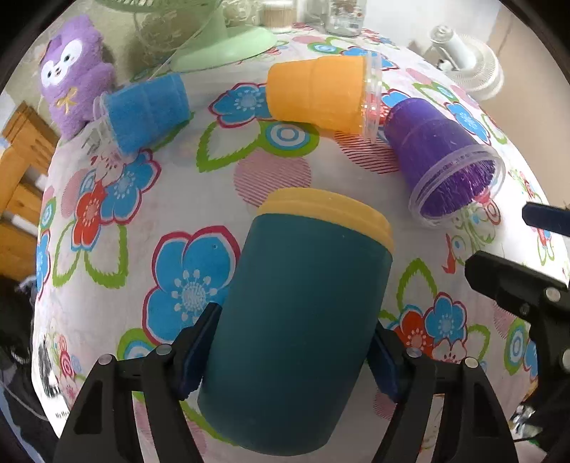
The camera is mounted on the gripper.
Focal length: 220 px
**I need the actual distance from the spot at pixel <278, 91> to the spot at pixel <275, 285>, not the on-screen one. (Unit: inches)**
Approximately 5.3 inches.

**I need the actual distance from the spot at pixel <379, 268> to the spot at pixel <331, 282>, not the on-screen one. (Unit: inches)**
Approximately 0.9 inches.

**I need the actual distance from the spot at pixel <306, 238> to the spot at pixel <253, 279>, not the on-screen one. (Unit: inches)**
Approximately 1.0 inches.

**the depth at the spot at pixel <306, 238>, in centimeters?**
Looks like 7.6 centimeters.

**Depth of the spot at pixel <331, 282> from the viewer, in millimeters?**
Looks like 73 millimeters.

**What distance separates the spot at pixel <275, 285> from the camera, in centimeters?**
7.5 centimeters from the camera.

